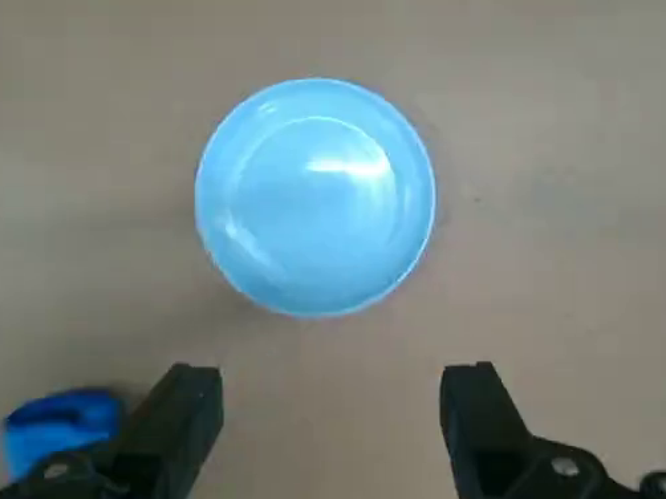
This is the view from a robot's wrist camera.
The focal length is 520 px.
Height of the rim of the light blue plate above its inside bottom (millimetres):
16 mm
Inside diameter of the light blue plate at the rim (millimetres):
185 mm
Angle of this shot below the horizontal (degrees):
81°
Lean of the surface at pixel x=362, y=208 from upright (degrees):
89°
